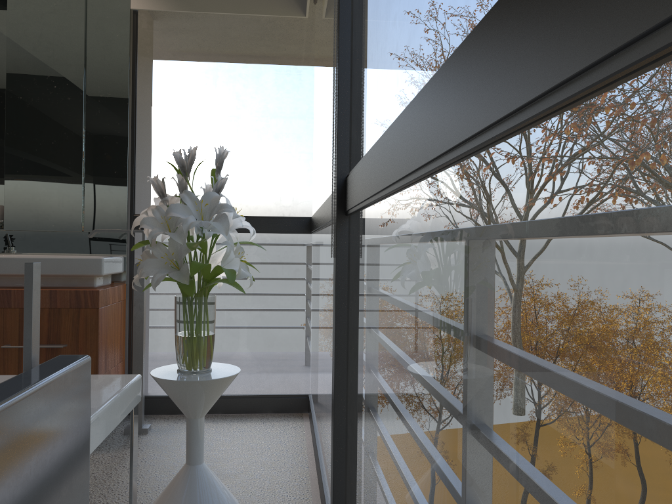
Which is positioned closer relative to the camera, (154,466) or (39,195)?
(154,466)

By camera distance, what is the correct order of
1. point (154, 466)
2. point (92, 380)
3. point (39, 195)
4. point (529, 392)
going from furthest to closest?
point (39, 195) → point (154, 466) → point (92, 380) → point (529, 392)

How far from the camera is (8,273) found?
2.67 metres

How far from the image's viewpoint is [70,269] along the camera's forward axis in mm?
2692

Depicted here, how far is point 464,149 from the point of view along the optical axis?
0.47 metres

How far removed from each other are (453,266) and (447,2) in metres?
0.72

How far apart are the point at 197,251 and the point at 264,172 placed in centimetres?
357

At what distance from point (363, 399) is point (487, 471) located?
25.3 inches

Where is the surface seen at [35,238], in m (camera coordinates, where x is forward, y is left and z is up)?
(3.07, 1.59, 0.04)

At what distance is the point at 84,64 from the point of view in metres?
3.08

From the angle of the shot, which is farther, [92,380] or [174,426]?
[174,426]

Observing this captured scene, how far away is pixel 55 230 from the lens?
120 inches

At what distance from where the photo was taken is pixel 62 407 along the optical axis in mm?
902

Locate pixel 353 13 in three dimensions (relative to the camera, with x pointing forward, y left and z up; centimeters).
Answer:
(281, -8, 112)

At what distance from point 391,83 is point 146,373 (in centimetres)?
649

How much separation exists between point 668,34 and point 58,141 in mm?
3288

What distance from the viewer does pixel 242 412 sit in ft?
10.4

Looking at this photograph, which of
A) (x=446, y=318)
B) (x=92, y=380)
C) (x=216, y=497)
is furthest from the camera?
(x=446, y=318)

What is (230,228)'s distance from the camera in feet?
6.83

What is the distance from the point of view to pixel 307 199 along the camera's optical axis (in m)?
5.82

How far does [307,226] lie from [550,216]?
5.73 feet

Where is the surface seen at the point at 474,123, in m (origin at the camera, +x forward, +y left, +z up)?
(0.44, -0.10, 0.09)

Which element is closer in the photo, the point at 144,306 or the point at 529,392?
the point at 529,392
